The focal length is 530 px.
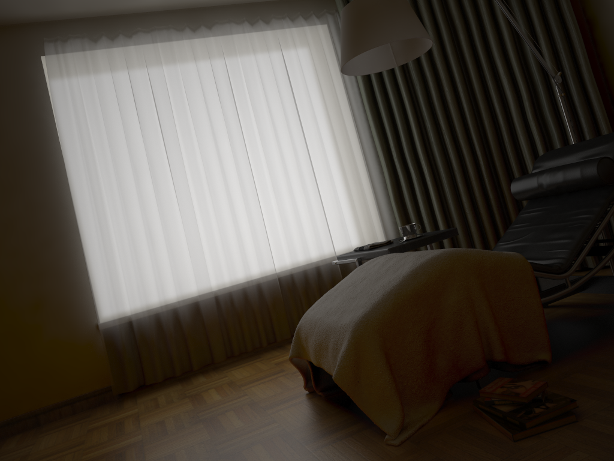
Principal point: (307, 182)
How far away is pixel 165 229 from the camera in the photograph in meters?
3.41

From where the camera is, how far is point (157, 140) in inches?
139

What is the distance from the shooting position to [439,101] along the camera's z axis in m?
3.75

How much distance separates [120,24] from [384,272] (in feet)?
8.66

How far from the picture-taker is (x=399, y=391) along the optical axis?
182 cm

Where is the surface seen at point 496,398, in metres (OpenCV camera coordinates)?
(0.59, 0.68, 1.66)

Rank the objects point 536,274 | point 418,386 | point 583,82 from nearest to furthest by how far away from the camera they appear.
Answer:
point 418,386 < point 536,274 < point 583,82

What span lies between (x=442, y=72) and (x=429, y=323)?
2310 millimetres

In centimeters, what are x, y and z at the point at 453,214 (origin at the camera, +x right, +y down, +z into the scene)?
(103, 22, 372)

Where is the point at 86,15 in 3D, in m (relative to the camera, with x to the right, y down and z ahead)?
(-1.48, -1.12, 3.56)

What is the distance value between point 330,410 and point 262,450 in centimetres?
34

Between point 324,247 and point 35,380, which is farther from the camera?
point 324,247

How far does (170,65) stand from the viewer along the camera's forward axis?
3.61 m

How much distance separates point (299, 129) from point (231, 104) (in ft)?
1.71

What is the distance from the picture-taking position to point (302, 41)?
4019mm

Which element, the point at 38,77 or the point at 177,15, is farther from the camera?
the point at 177,15

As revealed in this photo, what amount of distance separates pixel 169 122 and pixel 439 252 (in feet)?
7.21

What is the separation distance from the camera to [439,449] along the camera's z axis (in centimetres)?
156

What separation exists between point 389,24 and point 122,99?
6.46ft

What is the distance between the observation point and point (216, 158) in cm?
364

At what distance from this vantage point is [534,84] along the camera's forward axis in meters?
3.55

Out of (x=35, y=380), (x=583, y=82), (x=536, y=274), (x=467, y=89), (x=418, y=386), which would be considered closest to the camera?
(x=418, y=386)
